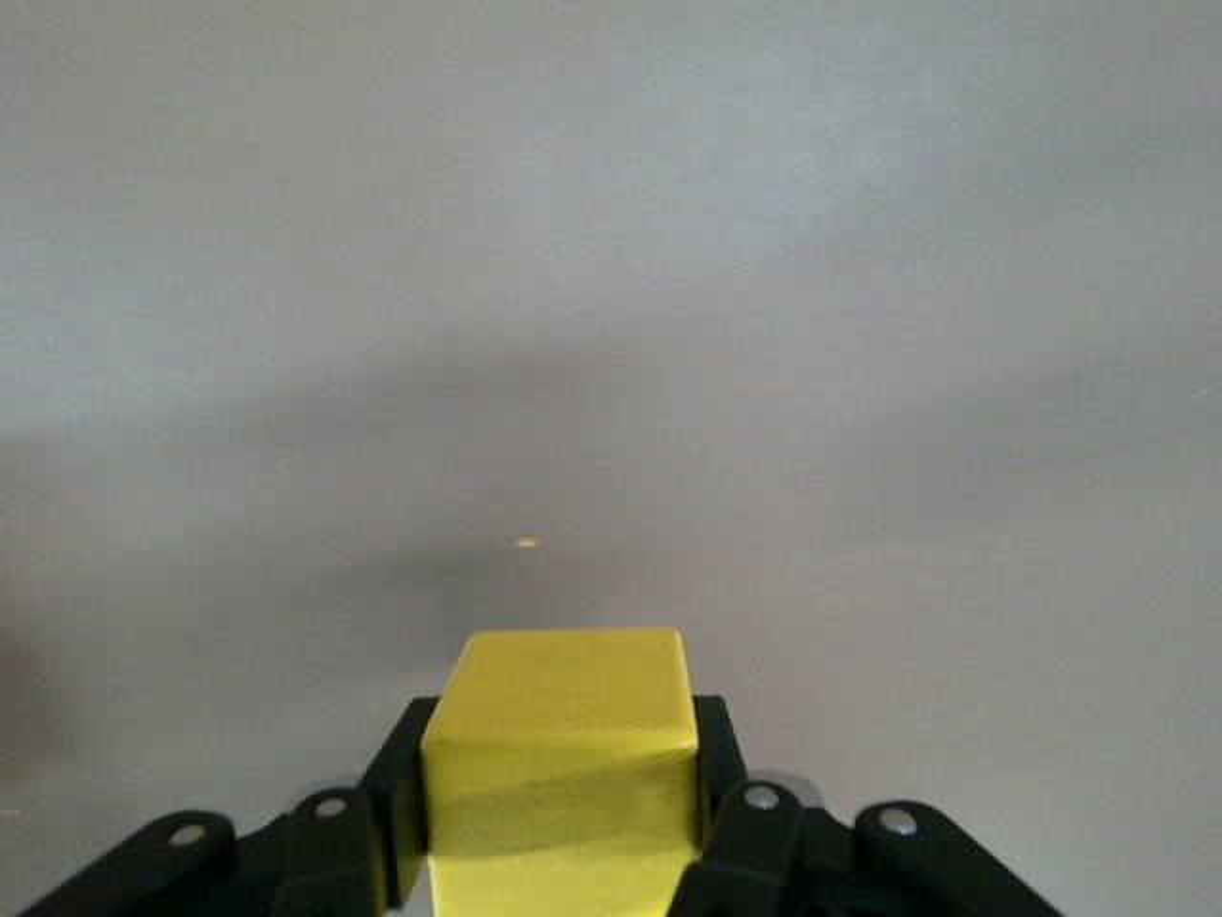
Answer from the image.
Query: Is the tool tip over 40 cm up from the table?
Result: No.
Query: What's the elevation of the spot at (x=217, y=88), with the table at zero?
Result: About 0.0 cm.
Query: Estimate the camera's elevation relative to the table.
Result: About 32.0 cm.
